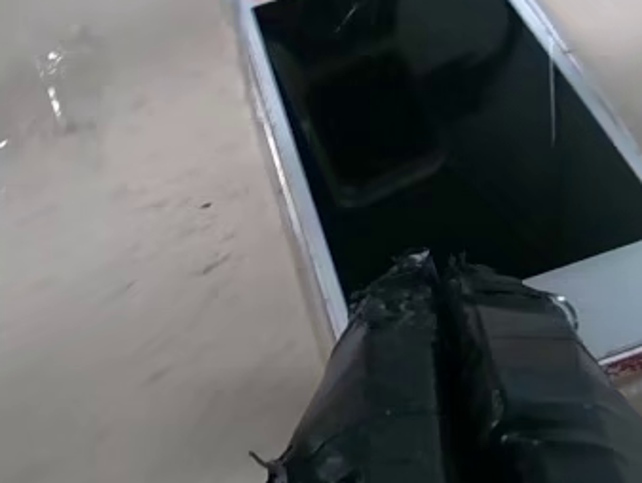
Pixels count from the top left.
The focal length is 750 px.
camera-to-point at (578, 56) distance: 5.5 inches
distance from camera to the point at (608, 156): 4.8 inches
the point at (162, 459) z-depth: 4.5 inches
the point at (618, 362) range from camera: 4.1 inches
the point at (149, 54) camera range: 6.4 inches
